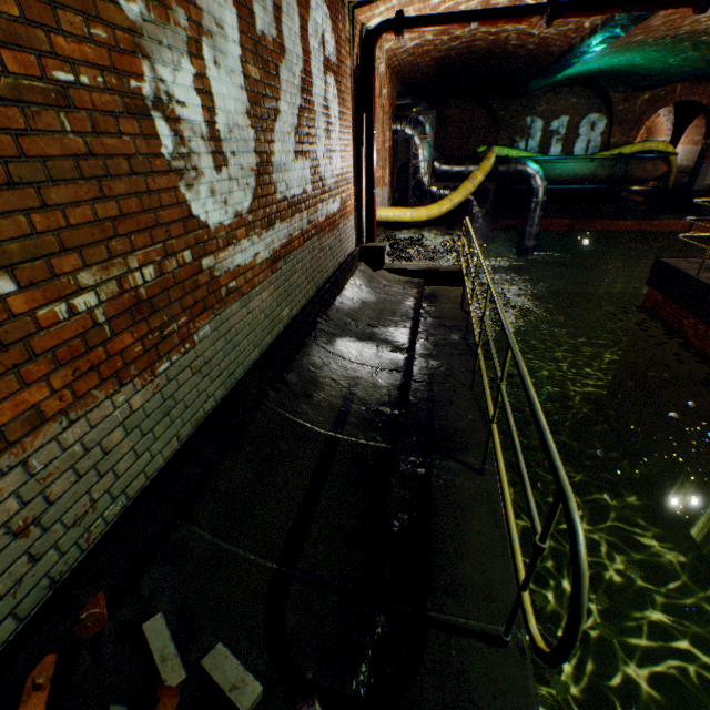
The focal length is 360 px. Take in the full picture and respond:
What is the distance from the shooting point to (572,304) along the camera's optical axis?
18297 millimetres

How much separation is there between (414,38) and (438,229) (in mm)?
4665

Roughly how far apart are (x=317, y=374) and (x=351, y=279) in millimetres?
2913

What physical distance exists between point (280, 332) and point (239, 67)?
2.34m

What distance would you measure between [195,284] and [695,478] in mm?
9482

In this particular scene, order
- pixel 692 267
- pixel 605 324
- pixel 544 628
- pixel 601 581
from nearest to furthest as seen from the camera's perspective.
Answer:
pixel 544 628, pixel 601 581, pixel 692 267, pixel 605 324

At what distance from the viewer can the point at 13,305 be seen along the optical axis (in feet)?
4.63

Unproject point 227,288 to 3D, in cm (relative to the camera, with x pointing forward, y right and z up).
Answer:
(289, -104, 54)

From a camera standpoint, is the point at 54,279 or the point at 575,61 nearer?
the point at 54,279

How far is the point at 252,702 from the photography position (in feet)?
5.43

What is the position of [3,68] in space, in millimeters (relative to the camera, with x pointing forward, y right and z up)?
(1316, -1302, 1063)

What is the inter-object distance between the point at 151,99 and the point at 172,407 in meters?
1.82

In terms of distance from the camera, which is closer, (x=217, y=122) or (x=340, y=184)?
(x=217, y=122)

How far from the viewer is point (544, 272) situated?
60.6 ft

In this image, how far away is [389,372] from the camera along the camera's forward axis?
14.1 feet

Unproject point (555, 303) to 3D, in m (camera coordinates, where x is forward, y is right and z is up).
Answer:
(18.47, 10.42, 2.68)

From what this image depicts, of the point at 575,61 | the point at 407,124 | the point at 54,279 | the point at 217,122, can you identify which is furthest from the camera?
the point at 407,124

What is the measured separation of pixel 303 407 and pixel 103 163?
2.37m

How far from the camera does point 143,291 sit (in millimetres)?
2043

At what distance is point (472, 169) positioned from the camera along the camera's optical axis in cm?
1218

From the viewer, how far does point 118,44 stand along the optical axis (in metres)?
1.76

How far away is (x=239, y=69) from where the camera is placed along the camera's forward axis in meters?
2.79

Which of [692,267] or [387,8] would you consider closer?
[387,8]
